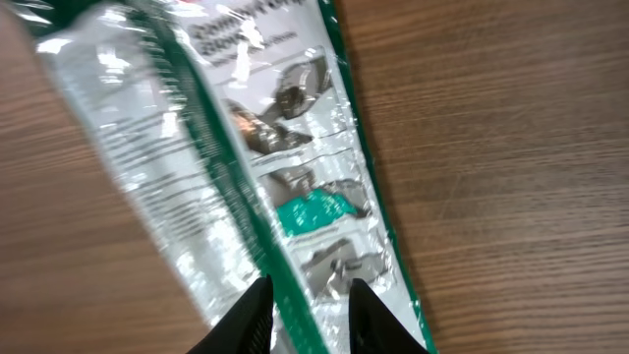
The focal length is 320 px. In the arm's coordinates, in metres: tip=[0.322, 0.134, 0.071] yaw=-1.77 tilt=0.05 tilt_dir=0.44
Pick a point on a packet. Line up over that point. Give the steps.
Packet: at (203, 84)
Spot straight below the gripper: (316, 190)
Gap right in the picture ≈ -0.051 m
Gap up in the picture ≈ 0.052 m
Picture right, in the arm's axes = (cos(yaw), sin(yaw)) = (cos(-1.77), sin(-1.77)) = (-0.198, -0.980)
Picture up, in the arm's axes = (-sin(yaw), cos(yaw)) = (0.980, -0.198)
Move = gap right × picture right + gap up × picture up = -0.051 × (-0.198, -0.980) + 0.052 × (0.980, -0.198) = (0.061, 0.040) m
Target = tip + move = (0.322, 0.134) + (0.061, 0.040) = (0.383, 0.174) m
Length of the move = √(0.061² + 0.040²) = 0.073 m
Lined up already (within 0.02 m)? 0.073 ≥ 0.02, so no
